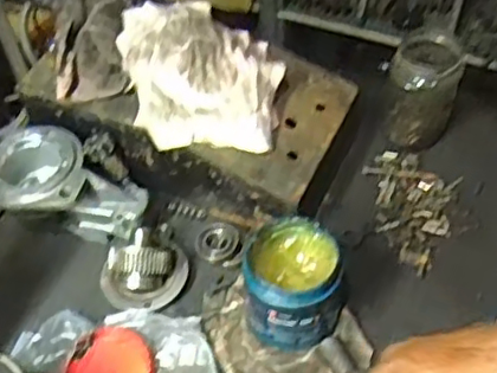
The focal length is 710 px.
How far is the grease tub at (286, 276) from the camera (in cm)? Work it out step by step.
Opposite edges: (294, 216), (294, 351)
Real span: about 13.0 cm
Apparent span = 351 - 216 = 135 px
Distance = focal length * real span / apparent span = 710 * 13.0 / 135 = 68.4 cm
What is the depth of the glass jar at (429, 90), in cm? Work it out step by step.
Opposite edges: (438, 29), (402, 150)
Real span: about 14.3 cm
Apparent span = sqrt((438 - 402)^2 + (150 - 29)^2) = 126 px
Distance = focal length * real span / apparent span = 710 * 14.3 / 126 = 80.6 cm
